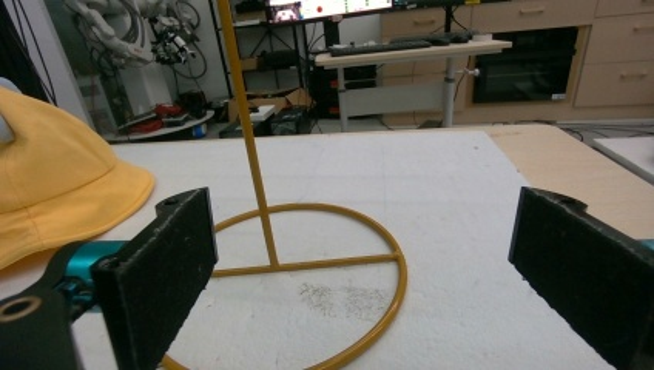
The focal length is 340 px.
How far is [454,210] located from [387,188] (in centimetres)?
6.2

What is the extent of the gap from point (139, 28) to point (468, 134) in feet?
9.693

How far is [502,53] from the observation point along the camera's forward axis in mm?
2279

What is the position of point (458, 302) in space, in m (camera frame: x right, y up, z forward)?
(0.067, -0.060, 0.169)

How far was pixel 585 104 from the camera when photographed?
2257mm

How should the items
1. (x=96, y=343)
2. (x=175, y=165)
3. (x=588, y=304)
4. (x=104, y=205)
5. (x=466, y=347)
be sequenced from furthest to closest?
(x=175, y=165), (x=104, y=205), (x=96, y=343), (x=466, y=347), (x=588, y=304)

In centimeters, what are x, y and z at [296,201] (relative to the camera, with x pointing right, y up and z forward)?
(-2.6, -1.4, 28.9)

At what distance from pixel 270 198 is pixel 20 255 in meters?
0.181

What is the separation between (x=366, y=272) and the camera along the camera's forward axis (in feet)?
0.647

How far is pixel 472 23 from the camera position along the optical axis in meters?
2.213

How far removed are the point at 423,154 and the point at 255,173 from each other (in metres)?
0.234

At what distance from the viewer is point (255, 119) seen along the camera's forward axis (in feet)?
5.595

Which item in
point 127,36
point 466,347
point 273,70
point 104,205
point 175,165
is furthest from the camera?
point 273,70

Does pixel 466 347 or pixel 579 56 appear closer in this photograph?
pixel 466 347

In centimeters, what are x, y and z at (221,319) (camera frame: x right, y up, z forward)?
(-5.5, -7.1, 17.4)

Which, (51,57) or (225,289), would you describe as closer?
(225,289)

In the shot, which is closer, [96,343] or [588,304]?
[588,304]

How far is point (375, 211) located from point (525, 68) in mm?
2563

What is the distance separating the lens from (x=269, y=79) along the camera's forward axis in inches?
124.66

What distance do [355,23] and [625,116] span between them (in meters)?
2.024

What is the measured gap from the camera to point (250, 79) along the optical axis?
126.36 inches

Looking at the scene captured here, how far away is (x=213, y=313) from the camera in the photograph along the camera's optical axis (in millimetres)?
179

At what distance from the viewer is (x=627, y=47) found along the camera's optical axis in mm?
2072
